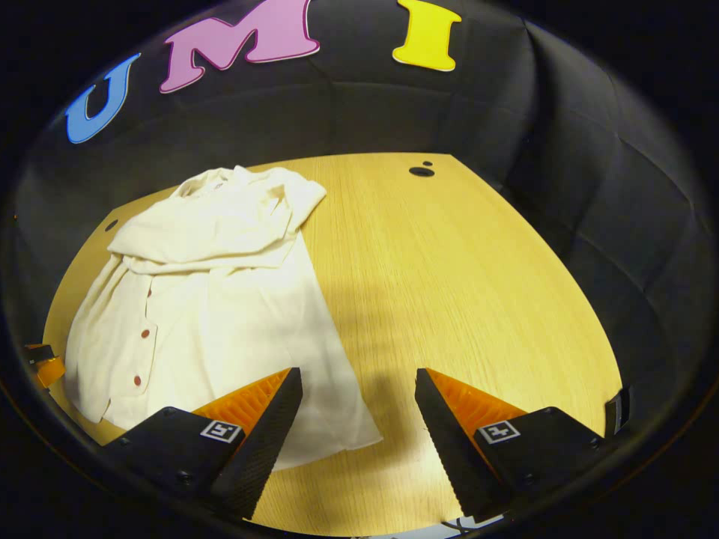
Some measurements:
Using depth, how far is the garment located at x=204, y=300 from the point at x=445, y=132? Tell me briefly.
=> Best guess: 697 mm.
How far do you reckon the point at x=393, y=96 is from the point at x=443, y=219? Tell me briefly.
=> 386 mm
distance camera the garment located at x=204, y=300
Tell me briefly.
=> It's about 226 mm away.
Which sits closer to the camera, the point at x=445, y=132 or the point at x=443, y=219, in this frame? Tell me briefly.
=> The point at x=443, y=219 is closest.
